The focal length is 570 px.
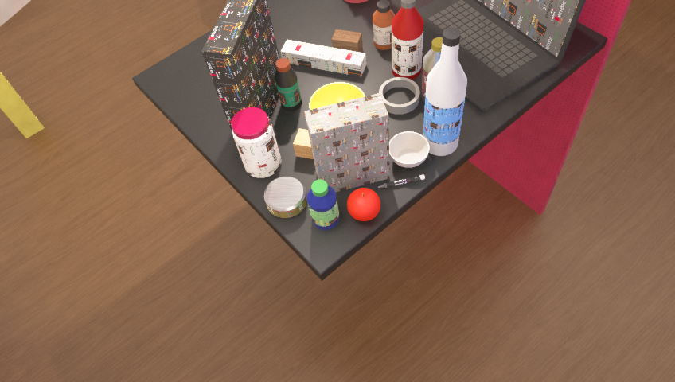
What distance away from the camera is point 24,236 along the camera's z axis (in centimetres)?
216.2

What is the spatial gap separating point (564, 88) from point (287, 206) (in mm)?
897

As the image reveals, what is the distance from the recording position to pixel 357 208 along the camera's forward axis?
1.101m

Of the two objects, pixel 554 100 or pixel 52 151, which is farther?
pixel 52 151

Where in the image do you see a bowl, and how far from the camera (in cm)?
(408, 149), 122.8 cm

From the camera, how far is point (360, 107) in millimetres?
1043

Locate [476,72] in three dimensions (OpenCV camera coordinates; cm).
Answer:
(32.0, -27.4, 132.4)

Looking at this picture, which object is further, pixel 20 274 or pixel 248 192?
pixel 20 274

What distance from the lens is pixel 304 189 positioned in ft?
3.799

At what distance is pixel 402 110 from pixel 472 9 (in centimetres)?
37.3

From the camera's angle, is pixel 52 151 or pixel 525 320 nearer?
pixel 525 320

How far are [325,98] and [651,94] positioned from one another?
1.616 meters

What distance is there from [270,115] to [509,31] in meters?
0.614

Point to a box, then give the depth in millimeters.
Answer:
(324, 57), 1355 millimeters

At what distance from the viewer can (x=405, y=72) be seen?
132.1 cm

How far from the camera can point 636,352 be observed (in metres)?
1.742

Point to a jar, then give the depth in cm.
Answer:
(255,142), 111.7 cm

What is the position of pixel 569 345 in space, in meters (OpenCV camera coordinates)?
(0.716, 0.477, 1.770)

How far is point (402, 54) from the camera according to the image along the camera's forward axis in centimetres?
127.9

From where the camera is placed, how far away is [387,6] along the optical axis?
4.321 feet
